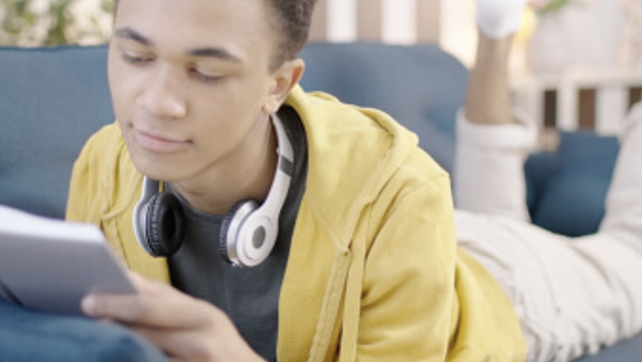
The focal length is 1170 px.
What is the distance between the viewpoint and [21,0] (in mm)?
3088

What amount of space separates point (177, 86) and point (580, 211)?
162 cm

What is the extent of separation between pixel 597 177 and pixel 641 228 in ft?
1.05

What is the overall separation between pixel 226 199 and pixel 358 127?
0.17 metres

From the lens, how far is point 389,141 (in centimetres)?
128

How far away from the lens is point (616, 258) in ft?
6.83

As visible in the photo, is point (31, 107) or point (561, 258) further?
point (561, 258)

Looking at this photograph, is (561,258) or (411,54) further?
(411,54)

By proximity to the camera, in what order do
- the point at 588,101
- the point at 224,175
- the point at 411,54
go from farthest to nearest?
the point at 588,101 → the point at 411,54 → the point at 224,175

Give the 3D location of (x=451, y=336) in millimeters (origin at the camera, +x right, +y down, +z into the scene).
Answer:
(166, 198, 1498)

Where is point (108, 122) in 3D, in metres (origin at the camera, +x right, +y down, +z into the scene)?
(-0.31, -0.09, 1.69)

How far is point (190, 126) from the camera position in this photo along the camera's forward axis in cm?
104

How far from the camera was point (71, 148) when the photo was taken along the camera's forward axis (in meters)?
1.62

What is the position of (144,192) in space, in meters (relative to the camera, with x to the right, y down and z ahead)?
(-0.18, 0.01, 1.22)

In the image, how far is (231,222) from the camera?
1.14 metres

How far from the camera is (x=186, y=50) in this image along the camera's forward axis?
1.00 meters

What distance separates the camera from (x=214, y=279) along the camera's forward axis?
1.27m

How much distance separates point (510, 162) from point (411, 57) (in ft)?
1.15

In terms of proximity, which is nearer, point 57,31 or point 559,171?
point 559,171

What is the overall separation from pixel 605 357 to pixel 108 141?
0.93 metres

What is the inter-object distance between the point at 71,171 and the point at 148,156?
23.6 inches

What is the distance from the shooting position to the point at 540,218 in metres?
2.55

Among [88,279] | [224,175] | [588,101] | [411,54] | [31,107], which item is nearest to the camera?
[88,279]
